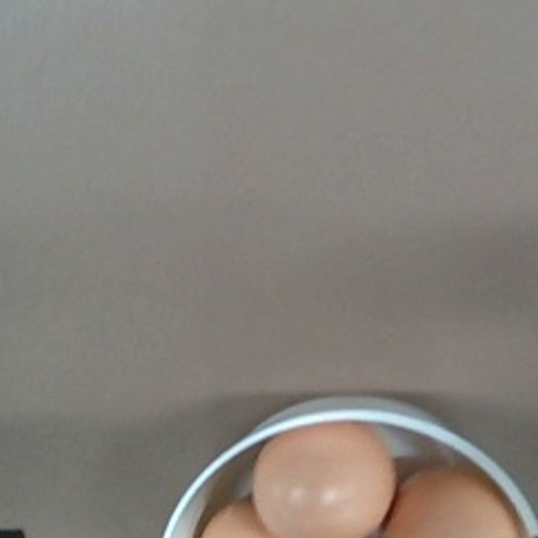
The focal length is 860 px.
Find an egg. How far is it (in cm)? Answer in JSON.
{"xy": [323, 485], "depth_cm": 24.3}
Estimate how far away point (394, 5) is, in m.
0.27
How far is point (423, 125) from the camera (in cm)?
27.6
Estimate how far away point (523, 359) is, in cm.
29.0
